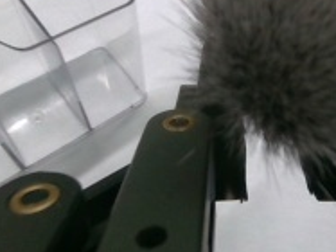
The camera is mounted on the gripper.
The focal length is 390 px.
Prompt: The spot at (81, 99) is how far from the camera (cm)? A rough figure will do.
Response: Estimated at 22 centimetres.

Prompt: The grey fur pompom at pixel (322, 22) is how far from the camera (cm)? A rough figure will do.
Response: Estimated at 7 centimetres.

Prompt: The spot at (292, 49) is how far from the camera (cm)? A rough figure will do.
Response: Estimated at 7 centimetres.

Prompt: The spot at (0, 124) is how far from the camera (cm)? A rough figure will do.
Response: Estimated at 20 centimetres.

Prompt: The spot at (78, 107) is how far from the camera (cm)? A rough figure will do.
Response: Estimated at 23 centimetres.

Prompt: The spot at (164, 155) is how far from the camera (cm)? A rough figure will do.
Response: Estimated at 7 centimetres.

